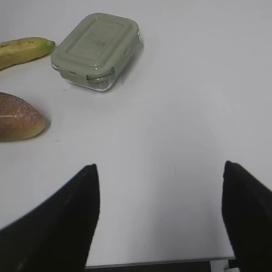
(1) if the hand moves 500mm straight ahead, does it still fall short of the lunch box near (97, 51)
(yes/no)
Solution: No
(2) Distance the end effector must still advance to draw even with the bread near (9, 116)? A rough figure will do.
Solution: Approx. 24cm
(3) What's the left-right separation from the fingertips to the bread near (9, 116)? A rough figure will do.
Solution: Left by 19cm
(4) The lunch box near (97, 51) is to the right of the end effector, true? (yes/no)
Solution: No
